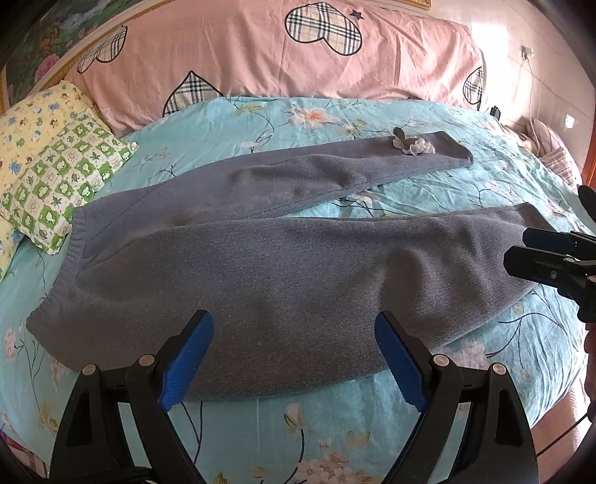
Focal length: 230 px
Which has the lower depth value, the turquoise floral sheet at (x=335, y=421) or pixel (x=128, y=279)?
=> The turquoise floral sheet at (x=335, y=421), I think.
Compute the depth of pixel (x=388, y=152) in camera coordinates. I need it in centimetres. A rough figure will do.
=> Roughly 31 cm from the viewpoint.
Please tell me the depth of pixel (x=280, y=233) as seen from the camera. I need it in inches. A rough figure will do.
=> The depth is 8 in.
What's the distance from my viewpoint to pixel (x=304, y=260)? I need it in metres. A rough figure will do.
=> Roughly 0.19 m from the viewpoint.
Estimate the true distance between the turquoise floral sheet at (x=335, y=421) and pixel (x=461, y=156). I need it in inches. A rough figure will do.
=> Close to 16 in.
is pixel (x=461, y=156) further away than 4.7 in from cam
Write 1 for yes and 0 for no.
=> 1
